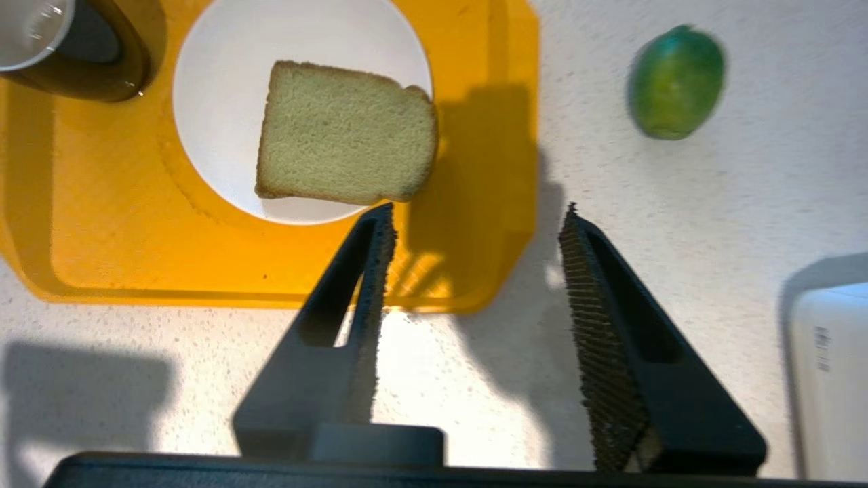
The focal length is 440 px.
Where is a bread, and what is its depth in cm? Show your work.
Location: (348, 143)
Endpoints: (262, 127), (435, 149)
Apparent size = sqrt((435 - 262)**2 + (149 - 127)**2) = 174 px
True size ~ 13.4 cm
Depth = focal length * true size / apparent size = 440 * 13.4 / 174 = 33.9 cm
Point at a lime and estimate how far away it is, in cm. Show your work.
Location: (676, 76)
Endpoints: (634, 63), (715, 103)
Apparent size = sqrt((715 - 634)**2 + (103 - 63)**2) = 90 px
True size ~ 6.8 cm
Depth = focal length * true size / apparent size = 440 * 6.8 / 90 = 33.2 cm
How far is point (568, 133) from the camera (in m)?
0.37
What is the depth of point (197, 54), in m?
0.34
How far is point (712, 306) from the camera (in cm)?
37.8
